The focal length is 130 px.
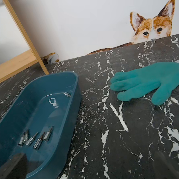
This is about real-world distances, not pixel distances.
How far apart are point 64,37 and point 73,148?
0.430m

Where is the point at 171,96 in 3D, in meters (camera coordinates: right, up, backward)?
(0.180, -0.014, -0.293)

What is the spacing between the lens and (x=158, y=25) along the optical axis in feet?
1.575

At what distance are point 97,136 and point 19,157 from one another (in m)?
0.208

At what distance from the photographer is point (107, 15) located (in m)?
0.485

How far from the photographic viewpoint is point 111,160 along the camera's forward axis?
24.3 cm

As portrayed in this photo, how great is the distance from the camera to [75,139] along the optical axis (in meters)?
0.294

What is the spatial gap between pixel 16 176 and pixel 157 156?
0.092 metres

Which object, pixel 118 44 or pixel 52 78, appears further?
pixel 118 44

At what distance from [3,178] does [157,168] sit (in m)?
0.092

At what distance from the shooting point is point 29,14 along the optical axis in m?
0.521

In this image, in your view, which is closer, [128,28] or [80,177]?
[80,177]

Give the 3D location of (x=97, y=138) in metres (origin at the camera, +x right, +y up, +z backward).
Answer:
(0.017, -0.093, -0.278)

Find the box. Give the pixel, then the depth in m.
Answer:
(50, 168), 0.219 m

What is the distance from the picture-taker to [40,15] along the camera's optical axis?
20.37 inches

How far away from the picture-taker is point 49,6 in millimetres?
492

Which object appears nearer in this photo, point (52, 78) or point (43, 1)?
point (52, 78)

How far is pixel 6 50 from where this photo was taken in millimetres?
642
